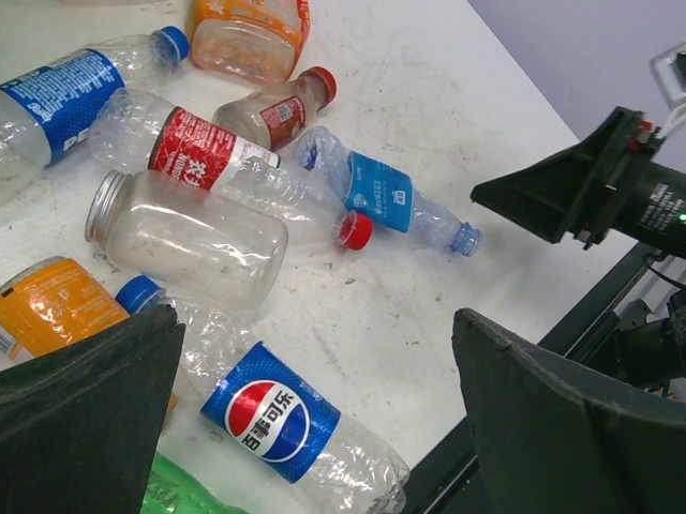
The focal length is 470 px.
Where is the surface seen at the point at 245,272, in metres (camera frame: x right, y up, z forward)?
(-0.070, -0.011, 0.333)

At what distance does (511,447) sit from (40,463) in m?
0.091

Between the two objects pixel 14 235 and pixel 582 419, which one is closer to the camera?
pixel 582 419

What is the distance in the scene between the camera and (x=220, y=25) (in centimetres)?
41.1

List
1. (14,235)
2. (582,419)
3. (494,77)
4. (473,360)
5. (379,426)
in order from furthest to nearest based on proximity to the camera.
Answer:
(494,77) → (379,426) → (14,235) → (473,360) → (582,419)

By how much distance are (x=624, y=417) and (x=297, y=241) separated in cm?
34.7

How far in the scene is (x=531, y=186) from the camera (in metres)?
0.354

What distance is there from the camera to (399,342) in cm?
41.7

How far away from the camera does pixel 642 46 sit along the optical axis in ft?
2.182

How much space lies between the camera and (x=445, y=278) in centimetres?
47.5

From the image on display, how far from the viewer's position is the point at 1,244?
30.7cm

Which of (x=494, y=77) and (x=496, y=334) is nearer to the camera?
(x=496, y=334)

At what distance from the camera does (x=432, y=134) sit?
1.862 feet

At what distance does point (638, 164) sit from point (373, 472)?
277mm

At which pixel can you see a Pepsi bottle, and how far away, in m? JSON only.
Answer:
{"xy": [280, 423], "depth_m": 0.286}

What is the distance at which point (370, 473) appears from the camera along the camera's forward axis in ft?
0.998

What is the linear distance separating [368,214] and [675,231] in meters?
0.231

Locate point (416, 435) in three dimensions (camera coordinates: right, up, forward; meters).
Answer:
(0.061, -0.148, 0.384)
